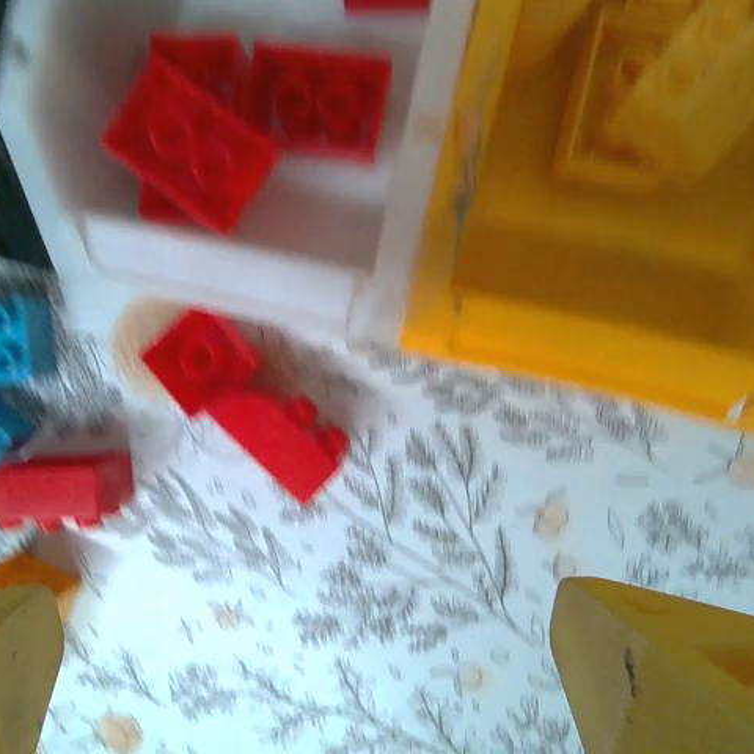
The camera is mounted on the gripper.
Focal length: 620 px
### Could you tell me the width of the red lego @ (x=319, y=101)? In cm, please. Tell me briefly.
I'd estimate 3.3 centimeters.

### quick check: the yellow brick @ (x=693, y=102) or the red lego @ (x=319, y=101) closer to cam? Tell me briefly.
Pretty sure it's the yellow brick.

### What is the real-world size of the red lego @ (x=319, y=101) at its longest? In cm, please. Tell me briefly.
Looks like 4.8 centimeters.

